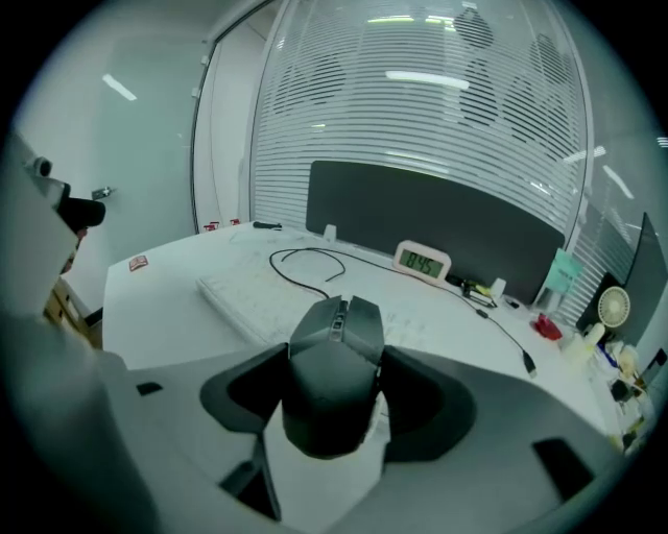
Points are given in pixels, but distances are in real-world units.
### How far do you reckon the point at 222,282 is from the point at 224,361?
About 219 millimetres

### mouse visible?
Yes

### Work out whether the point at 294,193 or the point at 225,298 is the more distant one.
The point at 294,193

